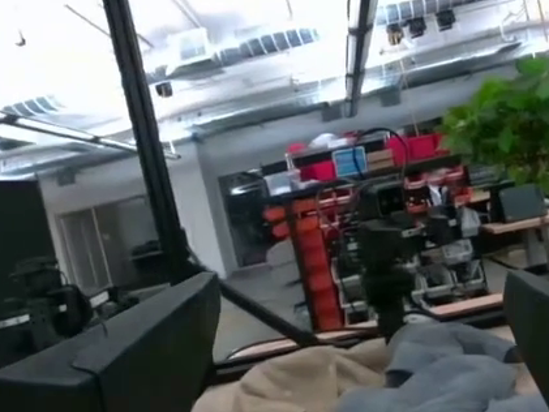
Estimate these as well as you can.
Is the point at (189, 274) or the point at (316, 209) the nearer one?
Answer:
Should be the point at (189, 274).
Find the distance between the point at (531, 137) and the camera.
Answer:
It's 563mm away.
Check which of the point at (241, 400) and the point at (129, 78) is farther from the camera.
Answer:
The point at (129, 78) is deeper.
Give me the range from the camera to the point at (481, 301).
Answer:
Close to 789mm.
